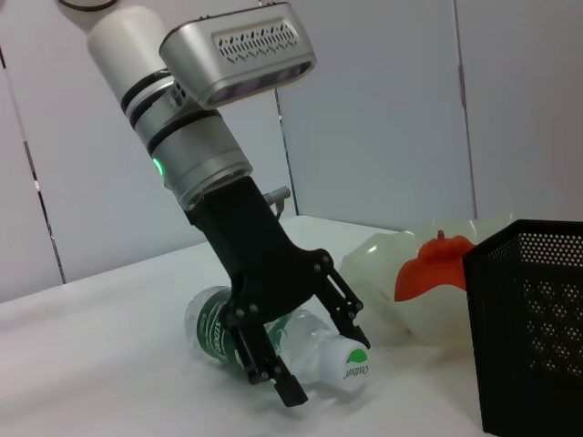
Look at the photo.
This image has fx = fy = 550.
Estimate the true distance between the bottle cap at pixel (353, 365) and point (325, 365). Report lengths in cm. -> Roughly 1.9 cm in a straight line.
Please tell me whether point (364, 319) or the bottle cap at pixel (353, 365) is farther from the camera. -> It would be point (364, 319).
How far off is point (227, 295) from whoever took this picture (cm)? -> Approximately 46.1 cm.
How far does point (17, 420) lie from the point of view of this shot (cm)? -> The depth is 43.9 cm.
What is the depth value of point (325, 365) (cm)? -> About 37.1 cm.
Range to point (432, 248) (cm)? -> It's about 46.6 cm away.
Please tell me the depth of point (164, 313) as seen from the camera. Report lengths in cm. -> Maybe 62.4 cm.
